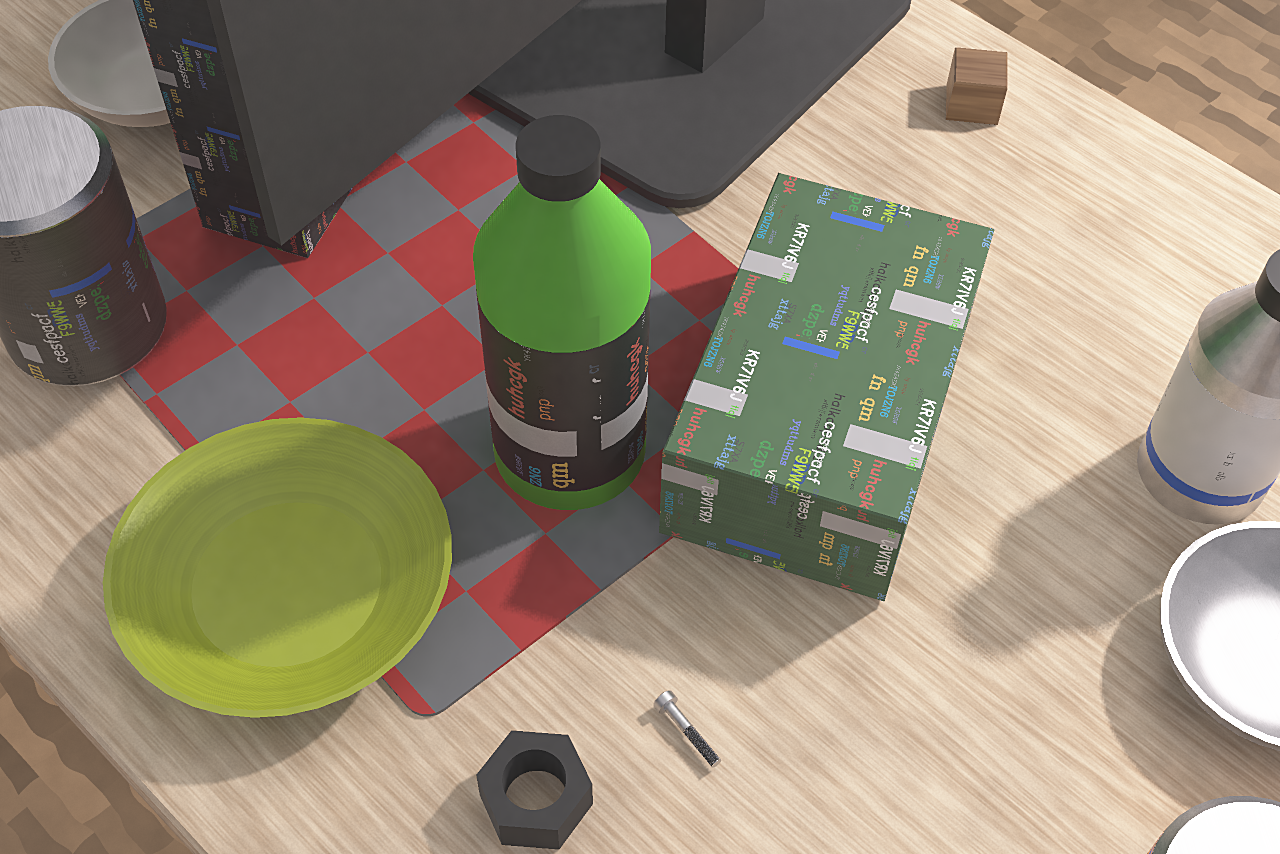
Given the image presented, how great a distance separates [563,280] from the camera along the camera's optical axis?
23.36 inches

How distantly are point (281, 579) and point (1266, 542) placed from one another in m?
0.41

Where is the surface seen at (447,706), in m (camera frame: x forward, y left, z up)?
(0.654, 0.078, -0.113)

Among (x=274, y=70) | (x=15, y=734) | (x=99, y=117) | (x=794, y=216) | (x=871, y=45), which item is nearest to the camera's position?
(x=274, y=70)

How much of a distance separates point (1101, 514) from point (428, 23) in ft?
1.18

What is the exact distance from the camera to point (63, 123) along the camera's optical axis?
68.5cm

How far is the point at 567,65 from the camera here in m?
0.85

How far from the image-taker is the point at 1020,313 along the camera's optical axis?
0.78 m

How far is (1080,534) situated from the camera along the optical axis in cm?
70.7

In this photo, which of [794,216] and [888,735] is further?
[794,216]

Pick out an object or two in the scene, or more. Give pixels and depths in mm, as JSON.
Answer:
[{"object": "box", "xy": [823, 385], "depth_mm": 669}, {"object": "nut", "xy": [521, 761], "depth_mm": 630}]

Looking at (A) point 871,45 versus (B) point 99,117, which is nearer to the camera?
(B) point 99,117

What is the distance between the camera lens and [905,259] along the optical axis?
0.71m

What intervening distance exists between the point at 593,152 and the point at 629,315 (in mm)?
72

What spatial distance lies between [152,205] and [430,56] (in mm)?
199

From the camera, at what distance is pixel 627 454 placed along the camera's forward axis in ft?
2.27

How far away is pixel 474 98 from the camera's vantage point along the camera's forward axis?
853mm

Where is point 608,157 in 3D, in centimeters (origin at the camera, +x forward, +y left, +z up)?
(81.6, 1.6, 13.5)
